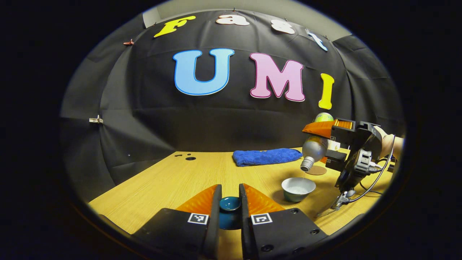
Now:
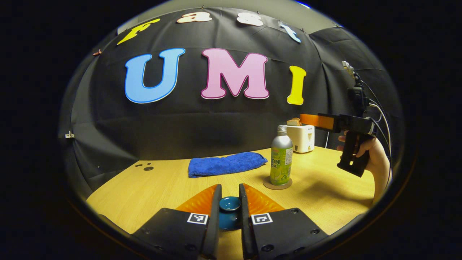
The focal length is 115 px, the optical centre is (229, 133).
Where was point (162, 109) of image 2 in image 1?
[213, 103]
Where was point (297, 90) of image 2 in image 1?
[327, 96]
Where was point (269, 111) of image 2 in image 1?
[304, 113]
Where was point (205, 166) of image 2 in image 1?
[251, 156]
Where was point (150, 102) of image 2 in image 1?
[202, 95]
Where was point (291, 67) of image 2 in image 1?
[322, 74]
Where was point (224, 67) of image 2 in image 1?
[269, 71]
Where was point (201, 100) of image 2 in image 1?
[249, 98]
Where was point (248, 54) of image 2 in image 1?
[287, 61]
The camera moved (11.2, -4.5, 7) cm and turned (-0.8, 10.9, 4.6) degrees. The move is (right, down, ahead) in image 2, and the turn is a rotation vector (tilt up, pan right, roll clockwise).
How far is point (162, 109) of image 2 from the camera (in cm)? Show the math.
Same point in image 1: (213, 103)
Lens distortion: too large to triangulate
Depth by eye ~ 47.3 cm
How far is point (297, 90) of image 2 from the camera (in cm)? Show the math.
Same point in image 1: (327, 96)
Lens distortion: too large to triangulate
Depth by eye ~ 63.5 cm
